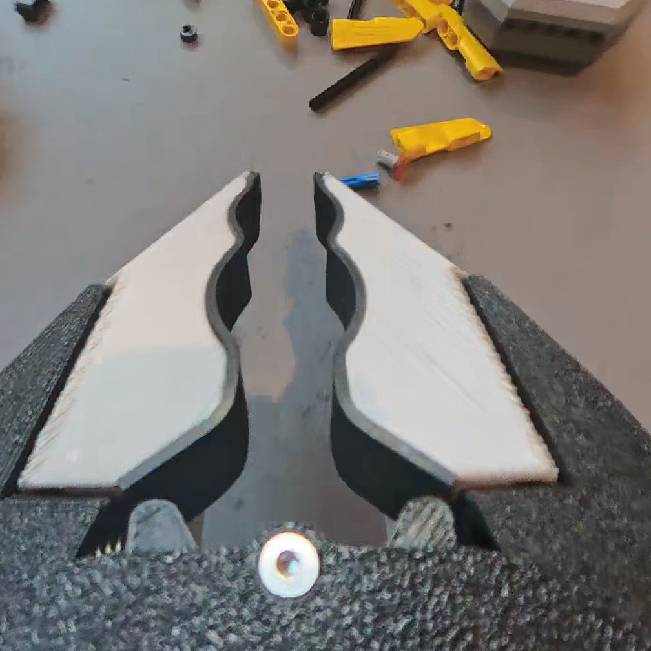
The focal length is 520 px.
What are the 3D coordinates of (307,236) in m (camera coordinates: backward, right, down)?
(-0.184, -0.007, -0.034)

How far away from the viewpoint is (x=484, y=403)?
0.078 meters

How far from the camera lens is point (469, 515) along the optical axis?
0.068m

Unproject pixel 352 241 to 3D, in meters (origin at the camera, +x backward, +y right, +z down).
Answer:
(-0.106, 0.005, -0.019)

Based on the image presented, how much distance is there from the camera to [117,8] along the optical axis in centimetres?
20.2

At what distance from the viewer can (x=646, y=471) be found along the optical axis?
72mm

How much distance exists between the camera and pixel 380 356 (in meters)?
0.083

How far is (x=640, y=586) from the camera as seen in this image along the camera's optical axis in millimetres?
62

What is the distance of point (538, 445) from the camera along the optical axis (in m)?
0.074

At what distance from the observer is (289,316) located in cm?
17.7

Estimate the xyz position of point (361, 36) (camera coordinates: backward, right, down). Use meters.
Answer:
(-0.200, 0.015, -0.122)

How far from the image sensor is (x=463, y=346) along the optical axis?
0.086 meters
